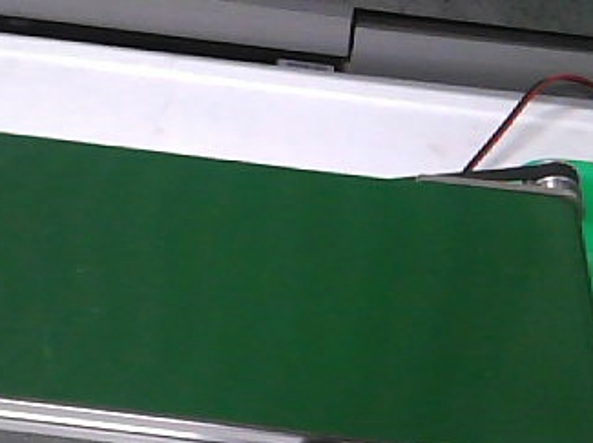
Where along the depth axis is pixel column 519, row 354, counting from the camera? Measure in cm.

35.5cm

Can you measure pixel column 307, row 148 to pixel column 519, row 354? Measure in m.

0.233m

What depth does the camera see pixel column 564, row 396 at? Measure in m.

0.341m

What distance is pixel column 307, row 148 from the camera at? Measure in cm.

55.1cm

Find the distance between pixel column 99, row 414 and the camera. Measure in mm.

325mm

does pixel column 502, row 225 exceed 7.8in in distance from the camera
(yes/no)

yes

